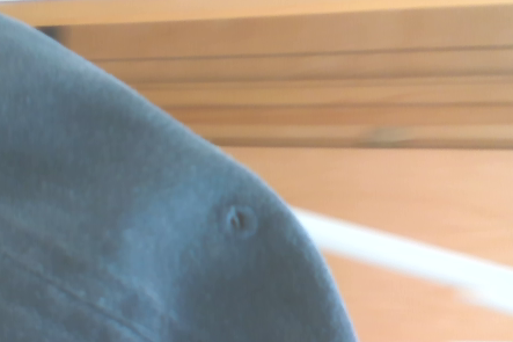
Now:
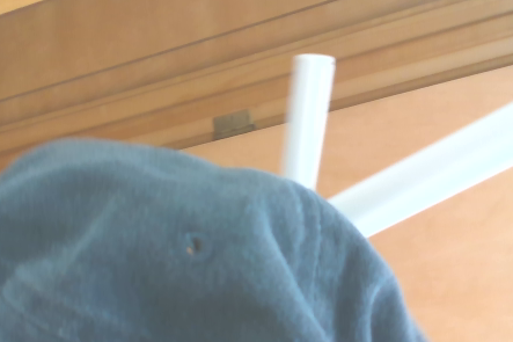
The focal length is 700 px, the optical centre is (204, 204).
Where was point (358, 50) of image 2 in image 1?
out of view
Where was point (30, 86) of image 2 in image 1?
[195, 52]
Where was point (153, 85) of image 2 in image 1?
[315, 81]
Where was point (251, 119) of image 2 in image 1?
[400, 138]
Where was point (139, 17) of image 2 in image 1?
[318, 15]
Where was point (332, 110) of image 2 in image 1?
[488, 149]
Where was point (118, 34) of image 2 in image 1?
[294, 25]
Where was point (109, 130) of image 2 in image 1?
[261, 112]
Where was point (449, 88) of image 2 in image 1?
out of view
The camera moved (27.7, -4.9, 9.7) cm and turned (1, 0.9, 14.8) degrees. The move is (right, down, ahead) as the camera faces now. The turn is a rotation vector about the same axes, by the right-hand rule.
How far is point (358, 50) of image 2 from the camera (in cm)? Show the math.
Same point in image 1: out of view, so can't triangulate
Estimated depth: about 144.3 cm
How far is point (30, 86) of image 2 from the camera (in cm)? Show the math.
Same point in image 1: (195, 52)
Lens distortion: small
With the camera's turn undone = (195, 52) rotated by (-1, -0.9, -14.8) degrees = (147, 73)
Shift in x = 147 - 30 = 117 px
Pixels from centre = 147 - 204 = -57 px
Depth = (focal length * move right - pixels from centre * move ahead) / shift = (700 * 27.7 - (-57) * 9.7) / 117 = (19390 - (-552.9)) / 117 = 19942.9 / 117 = 170.5 cm
